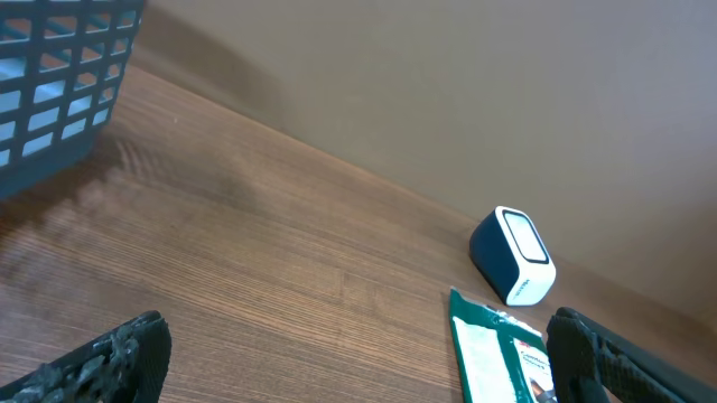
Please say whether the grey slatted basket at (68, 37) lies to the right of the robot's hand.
no
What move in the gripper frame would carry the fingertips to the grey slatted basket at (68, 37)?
The gripper should go 0.184 m left, 0.066 m up and 0.179 m forward.
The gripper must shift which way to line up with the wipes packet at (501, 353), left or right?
Right!
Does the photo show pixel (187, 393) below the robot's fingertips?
Yes.
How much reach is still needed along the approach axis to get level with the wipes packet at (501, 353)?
It's 0.198 m.
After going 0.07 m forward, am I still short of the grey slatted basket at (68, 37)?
yes
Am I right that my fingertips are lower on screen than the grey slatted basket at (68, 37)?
Yes.
